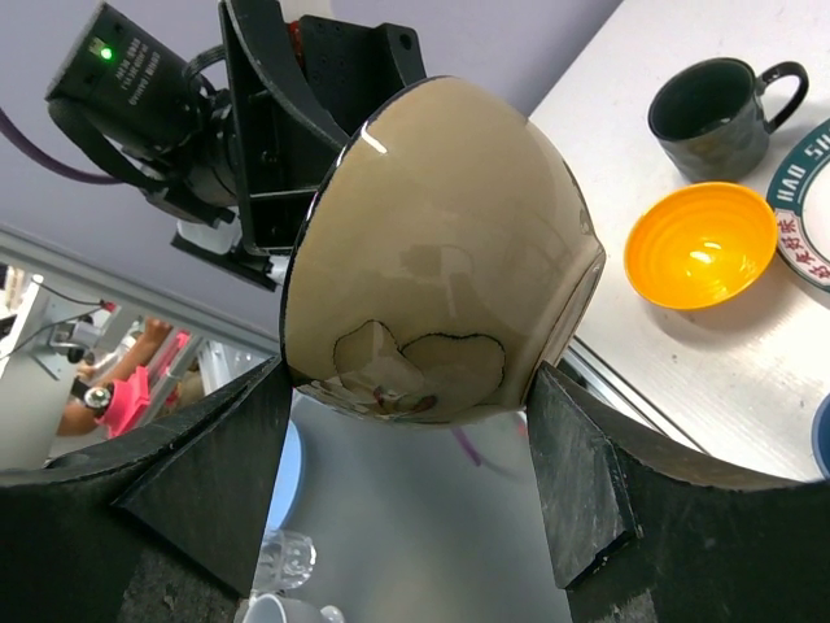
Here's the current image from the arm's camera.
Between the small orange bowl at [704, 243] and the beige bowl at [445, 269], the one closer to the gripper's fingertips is the beige bowl.
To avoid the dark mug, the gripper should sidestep left.
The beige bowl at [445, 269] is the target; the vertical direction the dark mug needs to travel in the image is down.
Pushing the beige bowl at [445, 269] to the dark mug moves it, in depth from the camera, farther
